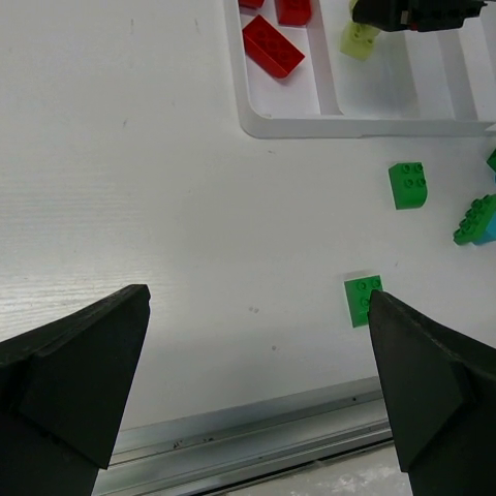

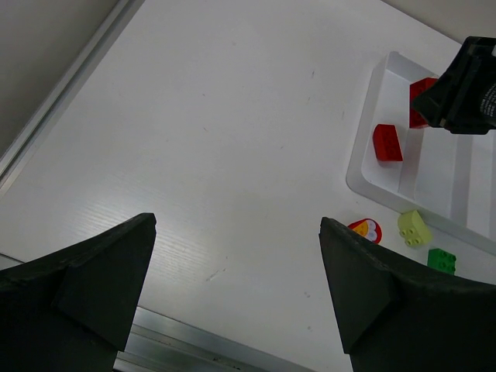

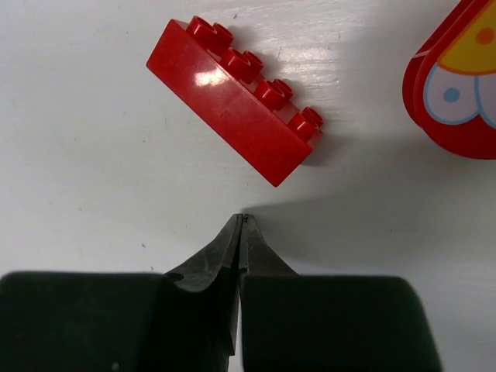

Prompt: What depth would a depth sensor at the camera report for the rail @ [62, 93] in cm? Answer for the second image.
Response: 41.3 centimetres

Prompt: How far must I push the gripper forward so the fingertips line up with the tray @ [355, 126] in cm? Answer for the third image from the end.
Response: 28.4 centimetres

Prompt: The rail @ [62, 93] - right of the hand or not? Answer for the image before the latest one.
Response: No

